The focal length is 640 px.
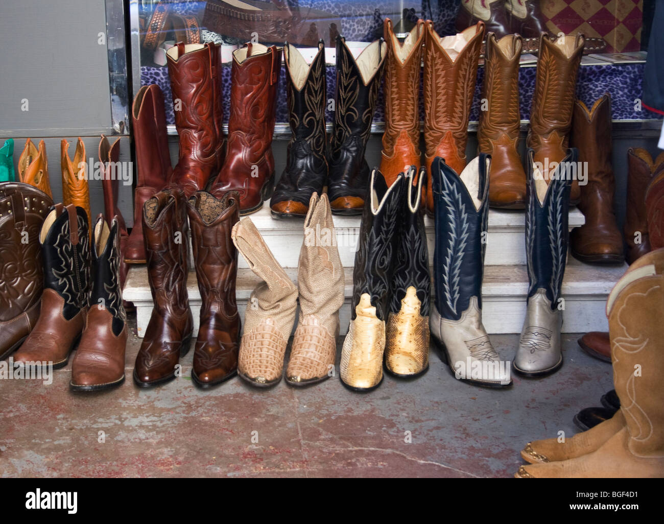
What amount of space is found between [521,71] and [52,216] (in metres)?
2.18

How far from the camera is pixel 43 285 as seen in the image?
2.55 m

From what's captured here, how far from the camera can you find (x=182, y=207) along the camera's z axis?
239 centimetres

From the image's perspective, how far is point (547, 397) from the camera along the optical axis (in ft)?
7.20

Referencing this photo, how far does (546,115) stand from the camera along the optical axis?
109 inches

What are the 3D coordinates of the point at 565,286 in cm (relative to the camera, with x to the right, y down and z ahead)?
(93, 10, 256)

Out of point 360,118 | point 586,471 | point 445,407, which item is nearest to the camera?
point 586,471

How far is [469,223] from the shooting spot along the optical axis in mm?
2279

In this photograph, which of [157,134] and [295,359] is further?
[157,134]

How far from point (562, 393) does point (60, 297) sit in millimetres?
1846

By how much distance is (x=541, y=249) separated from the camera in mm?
2330

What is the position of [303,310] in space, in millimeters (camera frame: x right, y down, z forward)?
(-106, 181, 2400)

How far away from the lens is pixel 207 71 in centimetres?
269

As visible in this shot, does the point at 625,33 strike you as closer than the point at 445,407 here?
No

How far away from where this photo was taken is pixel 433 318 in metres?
2.50

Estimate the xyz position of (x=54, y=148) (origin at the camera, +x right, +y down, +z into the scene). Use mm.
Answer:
(-1300, -532, 3006)

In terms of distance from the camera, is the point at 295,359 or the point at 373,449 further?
the point at 295,359

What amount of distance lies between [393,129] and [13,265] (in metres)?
1.64

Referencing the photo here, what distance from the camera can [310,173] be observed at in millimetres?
2783

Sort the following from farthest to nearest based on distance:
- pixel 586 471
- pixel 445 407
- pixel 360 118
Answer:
1. pixel 360 118
2. pixel 445 407
3. pixel 586 471

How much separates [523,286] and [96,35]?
2189 millimetres

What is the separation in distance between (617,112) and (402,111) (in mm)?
1077

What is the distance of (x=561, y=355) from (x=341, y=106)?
1.36m
